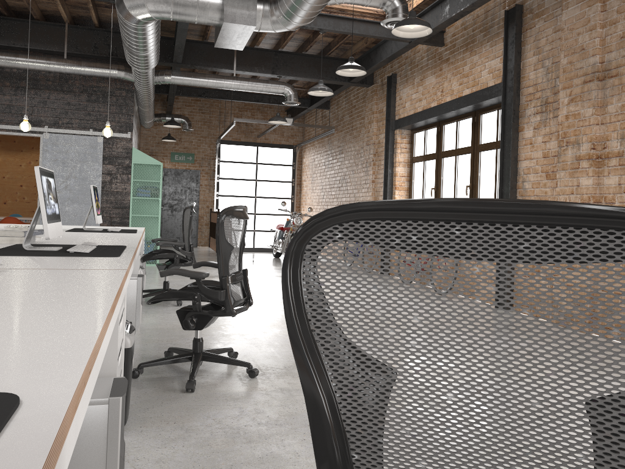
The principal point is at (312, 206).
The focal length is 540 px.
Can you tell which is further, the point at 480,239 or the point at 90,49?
the point at 90,49

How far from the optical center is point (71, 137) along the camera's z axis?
9.23 m

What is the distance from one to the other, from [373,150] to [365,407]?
31.8ft

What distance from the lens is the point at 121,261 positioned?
9.04 ft

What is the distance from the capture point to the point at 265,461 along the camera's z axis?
2.28 meters

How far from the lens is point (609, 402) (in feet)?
2.16

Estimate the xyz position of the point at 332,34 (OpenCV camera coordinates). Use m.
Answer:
(0.35, -3.07, 9.61)

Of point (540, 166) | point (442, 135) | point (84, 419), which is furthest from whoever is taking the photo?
point (442, 135)

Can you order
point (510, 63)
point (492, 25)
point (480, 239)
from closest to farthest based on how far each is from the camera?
point (480, 239) → point (510, 63) → point (492, 25)

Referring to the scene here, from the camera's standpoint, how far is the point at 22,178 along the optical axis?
13586 mm

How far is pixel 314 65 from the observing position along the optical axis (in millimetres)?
10239

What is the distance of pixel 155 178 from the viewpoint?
1000 cm

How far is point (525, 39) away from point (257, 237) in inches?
405

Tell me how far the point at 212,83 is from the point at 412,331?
905cm

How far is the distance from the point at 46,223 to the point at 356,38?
7.81m

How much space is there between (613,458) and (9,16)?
10.3 meters

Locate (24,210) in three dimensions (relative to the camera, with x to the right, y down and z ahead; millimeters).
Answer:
(-7240, 82, 13599)

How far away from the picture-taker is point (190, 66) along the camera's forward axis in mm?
9537

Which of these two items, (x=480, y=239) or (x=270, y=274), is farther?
(x=270, y=274)

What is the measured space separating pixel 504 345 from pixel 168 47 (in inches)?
299

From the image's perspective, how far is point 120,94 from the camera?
373 inches

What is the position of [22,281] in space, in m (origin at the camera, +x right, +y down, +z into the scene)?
(-1.05, 0.27, 1.95)

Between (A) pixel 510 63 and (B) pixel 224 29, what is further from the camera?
(A) pixel 510 63
